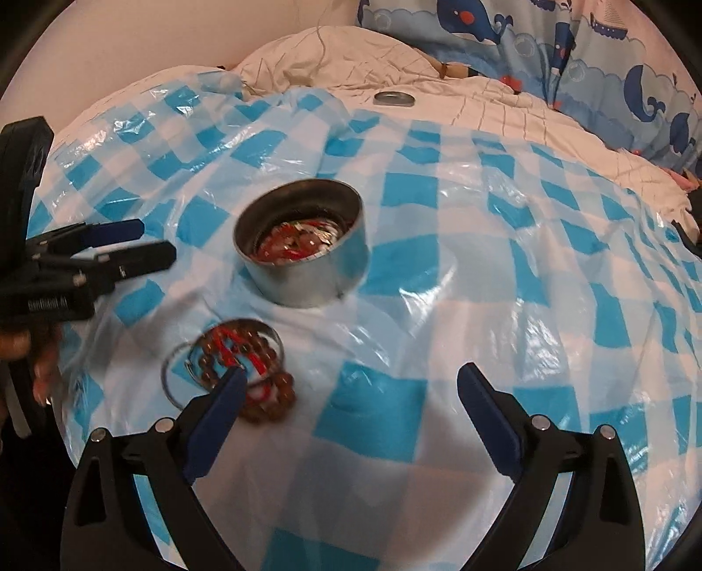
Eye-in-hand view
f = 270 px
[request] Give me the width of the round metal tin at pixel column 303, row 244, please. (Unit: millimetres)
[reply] 84 millimetres
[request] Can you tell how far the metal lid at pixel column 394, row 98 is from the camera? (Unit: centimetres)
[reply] 53.6 centimetres
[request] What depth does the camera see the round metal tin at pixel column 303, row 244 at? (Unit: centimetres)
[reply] 20.5 centimetres
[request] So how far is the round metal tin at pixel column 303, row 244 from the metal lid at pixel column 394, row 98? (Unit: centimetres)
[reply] 57.6 centimetres
